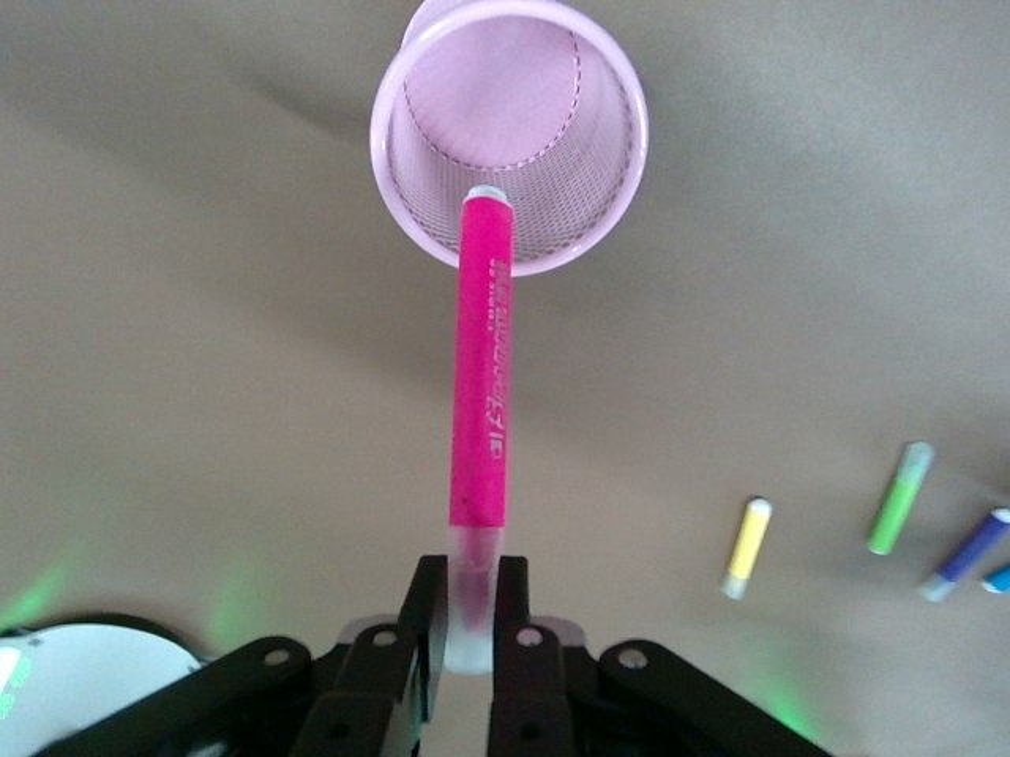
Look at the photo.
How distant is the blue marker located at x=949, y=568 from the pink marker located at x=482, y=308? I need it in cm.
Approximately 61 cm.
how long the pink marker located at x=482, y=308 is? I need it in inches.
Approximately 5 in.
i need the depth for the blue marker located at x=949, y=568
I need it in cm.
Approximately 57 cm.
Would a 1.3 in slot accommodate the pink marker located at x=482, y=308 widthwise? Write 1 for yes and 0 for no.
1
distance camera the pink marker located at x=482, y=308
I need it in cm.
Approximately 16 cm.
